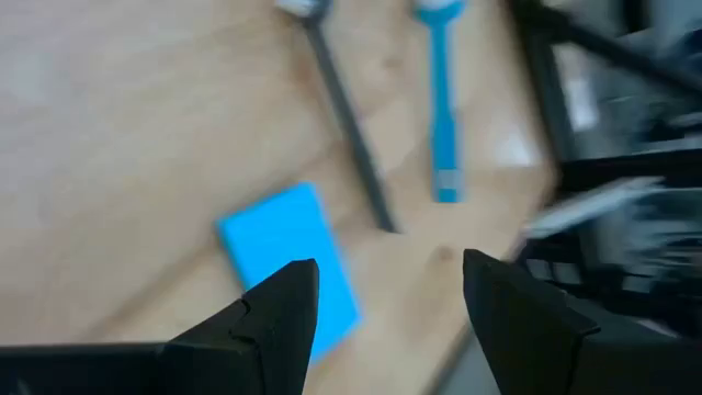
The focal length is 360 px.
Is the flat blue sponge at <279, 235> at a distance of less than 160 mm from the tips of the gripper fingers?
yes
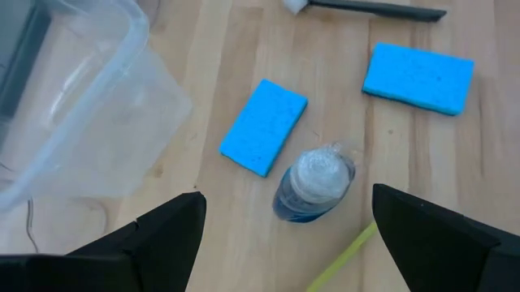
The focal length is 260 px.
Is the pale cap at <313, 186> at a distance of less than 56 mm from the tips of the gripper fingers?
yes
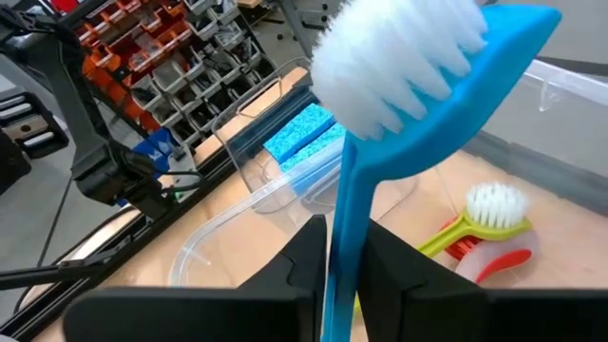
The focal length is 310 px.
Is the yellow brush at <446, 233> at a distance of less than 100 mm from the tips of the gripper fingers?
no
